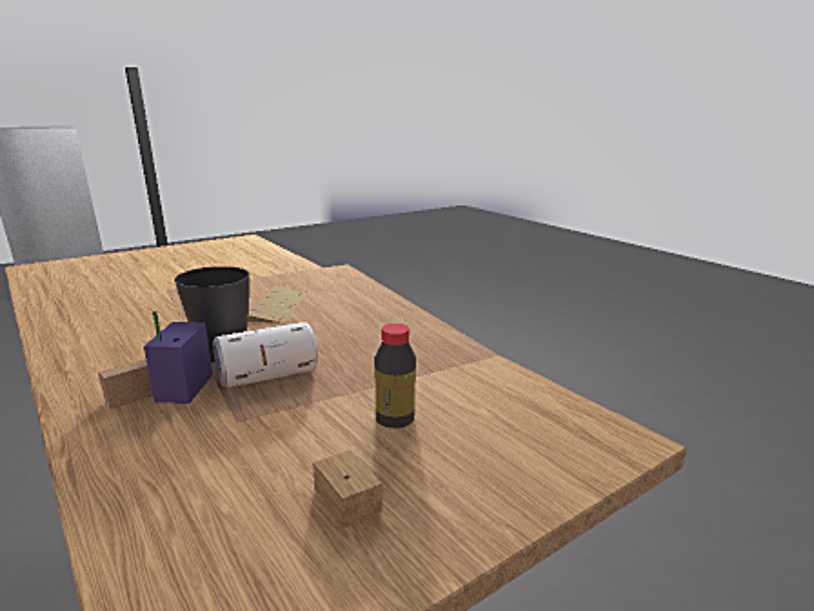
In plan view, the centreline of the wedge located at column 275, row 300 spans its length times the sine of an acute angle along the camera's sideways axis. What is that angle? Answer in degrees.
5°.

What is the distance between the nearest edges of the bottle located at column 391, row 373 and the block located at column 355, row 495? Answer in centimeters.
9.5 centimetres.

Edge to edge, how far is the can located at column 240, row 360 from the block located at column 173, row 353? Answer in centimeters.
0.8 centimetres.

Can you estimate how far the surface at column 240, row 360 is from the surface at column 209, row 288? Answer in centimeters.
10.9 centimetres.

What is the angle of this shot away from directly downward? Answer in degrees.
70°.

